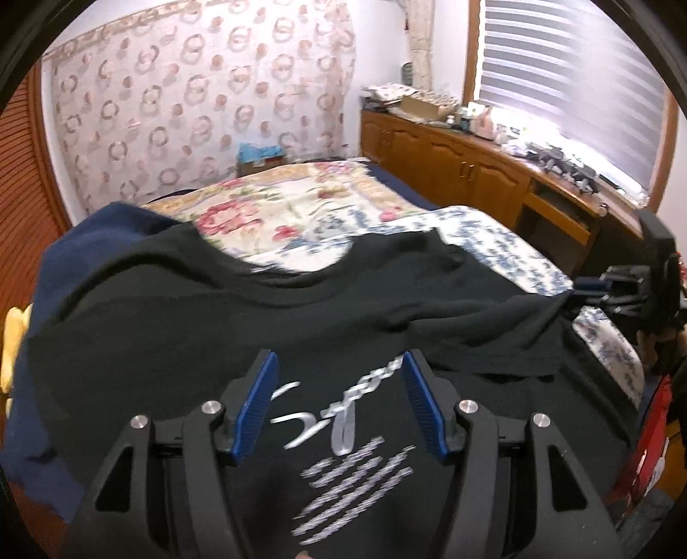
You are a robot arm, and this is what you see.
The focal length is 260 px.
Which one is less deep in the scene, the spot at pixel <563, 243> or the spot at pixel <363, 132>?
The spot at pixel <563, 243>

Depth of the spot at pixel <287, 367> from the viewer?
209 mm

Let me know the depth of the spot at pixel <315, 123>.
1812 mm

